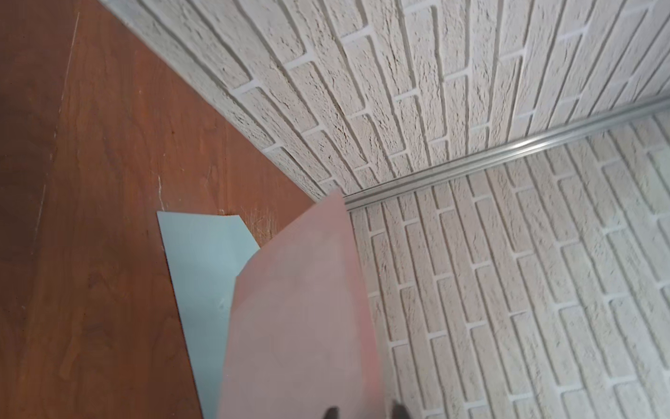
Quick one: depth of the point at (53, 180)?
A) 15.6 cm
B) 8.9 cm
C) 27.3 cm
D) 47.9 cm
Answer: C) 27.3 cm
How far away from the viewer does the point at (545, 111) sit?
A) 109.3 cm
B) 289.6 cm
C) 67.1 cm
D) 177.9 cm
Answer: C) 67.1 cm
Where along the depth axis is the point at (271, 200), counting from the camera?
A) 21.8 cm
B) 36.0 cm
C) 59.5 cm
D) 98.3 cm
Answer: C) 59.5 cm
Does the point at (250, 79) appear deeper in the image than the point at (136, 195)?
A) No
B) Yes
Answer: B) Yes
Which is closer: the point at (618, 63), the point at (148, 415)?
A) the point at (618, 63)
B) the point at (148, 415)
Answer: B) the point at (148, 415)
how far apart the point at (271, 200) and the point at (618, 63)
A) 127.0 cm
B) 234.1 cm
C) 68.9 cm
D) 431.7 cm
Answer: C) 68.9 cm
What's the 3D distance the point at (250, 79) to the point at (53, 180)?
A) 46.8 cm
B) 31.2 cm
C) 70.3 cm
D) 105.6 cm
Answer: B) 31.2 cm
